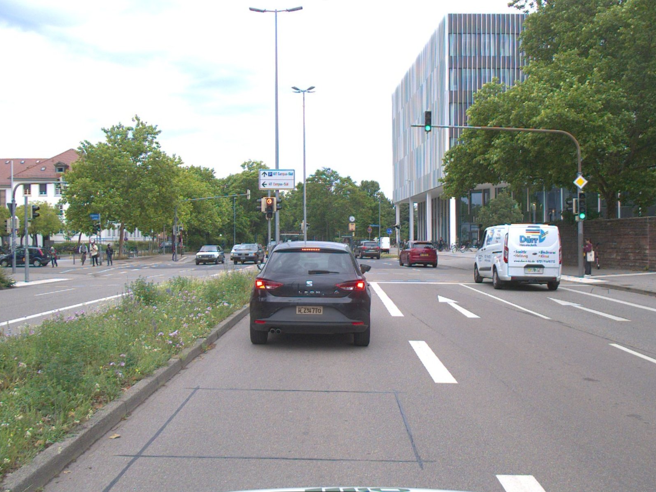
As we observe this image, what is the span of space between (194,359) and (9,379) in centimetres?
228

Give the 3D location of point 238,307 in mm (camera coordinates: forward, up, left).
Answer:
(12260, -1082, 1666)

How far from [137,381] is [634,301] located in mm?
14112

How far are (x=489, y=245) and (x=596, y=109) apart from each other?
14358 mm

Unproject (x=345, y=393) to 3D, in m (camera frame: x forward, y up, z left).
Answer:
(6.69, -1.42, -0.18)

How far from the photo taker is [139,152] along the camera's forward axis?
200 feet

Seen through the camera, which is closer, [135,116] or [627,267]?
[627,267]

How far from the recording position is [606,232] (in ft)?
107

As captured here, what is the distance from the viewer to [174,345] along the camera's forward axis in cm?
798

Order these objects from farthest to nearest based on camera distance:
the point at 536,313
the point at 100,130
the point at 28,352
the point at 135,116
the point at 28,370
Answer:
the point at 135,116
the point at 100,130
the point at 536,313
the point at 28,352
the point at 28,370

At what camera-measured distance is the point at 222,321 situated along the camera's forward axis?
10883mm

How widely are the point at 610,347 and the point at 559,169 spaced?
76.2ft

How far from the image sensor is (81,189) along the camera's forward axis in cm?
5666

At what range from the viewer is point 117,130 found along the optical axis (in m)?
60.8

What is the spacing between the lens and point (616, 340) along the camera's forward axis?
10377mm

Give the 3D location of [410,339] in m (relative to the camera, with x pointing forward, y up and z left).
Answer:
(10.22, -1.38, -1.26)

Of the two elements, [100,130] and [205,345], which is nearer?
[205,345]

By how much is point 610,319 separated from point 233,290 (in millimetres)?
8041

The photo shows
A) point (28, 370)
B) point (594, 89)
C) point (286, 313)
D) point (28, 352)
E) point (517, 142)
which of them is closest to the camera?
point (28, 370)

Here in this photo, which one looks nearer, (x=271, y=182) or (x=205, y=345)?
(x=205, y=345)

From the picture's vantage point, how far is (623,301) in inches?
670

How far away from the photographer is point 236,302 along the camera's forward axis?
13.0m

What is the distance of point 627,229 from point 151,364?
94.0 feet
